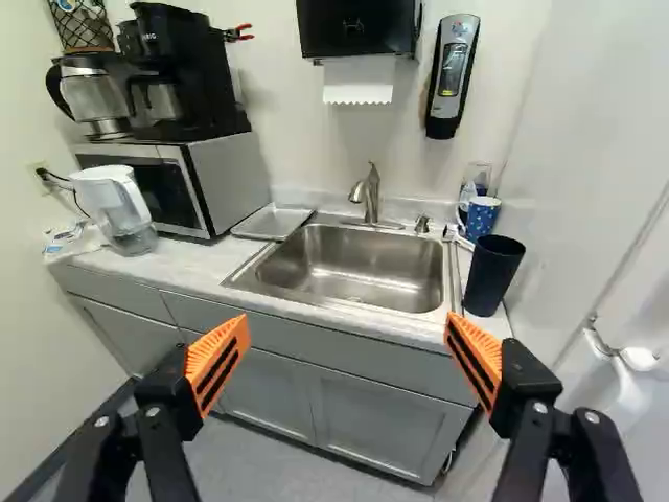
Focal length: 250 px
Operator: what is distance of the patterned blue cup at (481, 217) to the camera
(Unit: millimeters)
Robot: I'd estimate 767 millimeters.
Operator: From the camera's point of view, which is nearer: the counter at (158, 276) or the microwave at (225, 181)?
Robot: The counter is closest.
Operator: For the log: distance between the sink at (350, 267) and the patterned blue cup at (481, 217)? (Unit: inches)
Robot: The distance is about 19.6 inches.
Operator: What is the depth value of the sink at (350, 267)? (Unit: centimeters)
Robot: Roughly 101.7 centimeters.
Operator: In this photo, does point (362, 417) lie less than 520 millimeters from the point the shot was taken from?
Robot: No.
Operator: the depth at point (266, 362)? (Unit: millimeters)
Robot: I'd say 794 millimeters.
